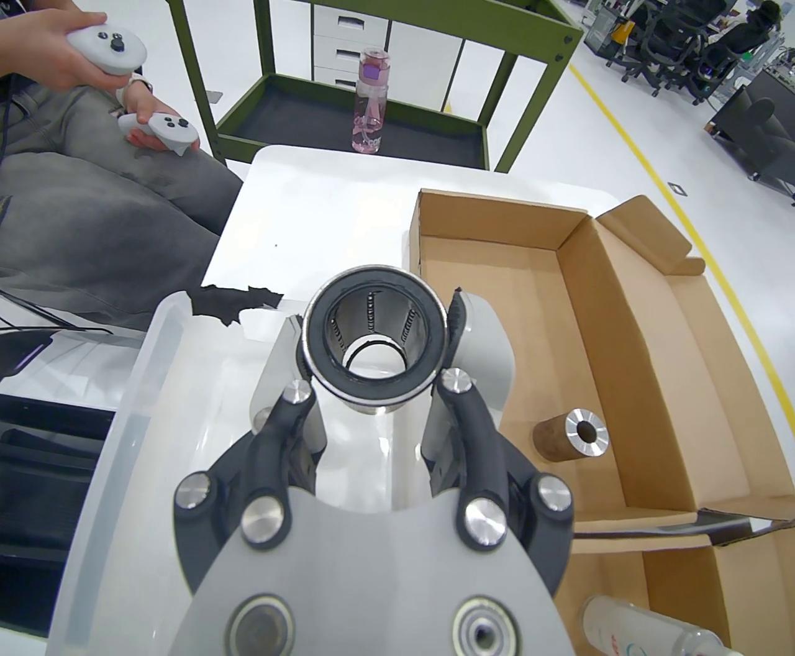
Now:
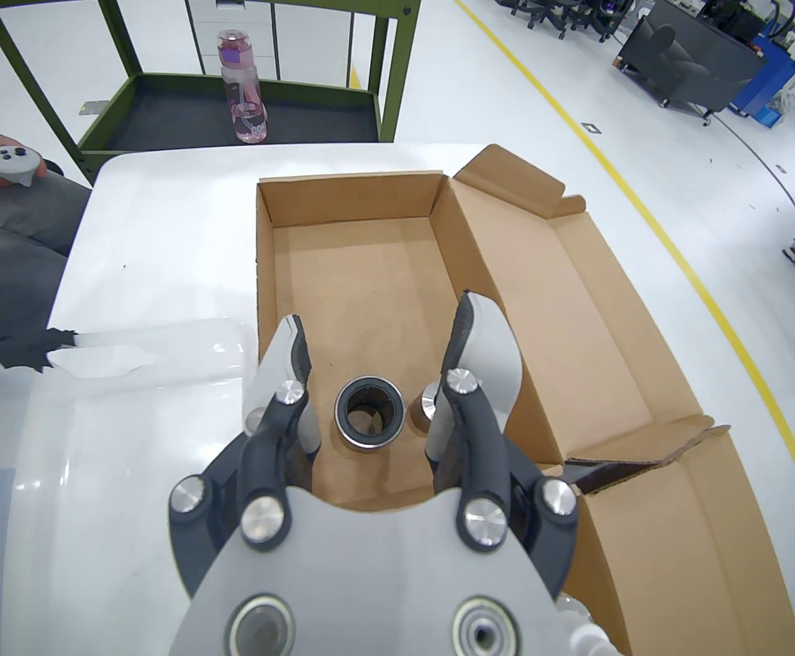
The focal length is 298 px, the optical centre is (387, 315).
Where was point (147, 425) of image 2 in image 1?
hidden
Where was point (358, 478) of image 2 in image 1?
hidden
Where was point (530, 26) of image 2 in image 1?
[624, 79]
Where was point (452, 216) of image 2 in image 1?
[589, 255]
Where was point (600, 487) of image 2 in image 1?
[729, 541]
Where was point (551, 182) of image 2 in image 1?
[681, 241]
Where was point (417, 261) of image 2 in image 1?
[542, 291]
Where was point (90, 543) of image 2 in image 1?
hidden
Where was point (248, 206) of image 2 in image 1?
[389, 211]
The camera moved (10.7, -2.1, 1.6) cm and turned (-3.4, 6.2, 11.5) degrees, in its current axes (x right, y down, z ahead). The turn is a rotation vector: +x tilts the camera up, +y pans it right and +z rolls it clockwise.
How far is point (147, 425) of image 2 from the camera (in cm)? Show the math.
Same point in image 1: hidden, so can't triangulate
Estimated depth ≈ 25.7 cm
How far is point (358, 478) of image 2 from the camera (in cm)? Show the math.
Same point in image 1: hidden, so can't triangulate
Estimated depth ≈ 25.4 cm
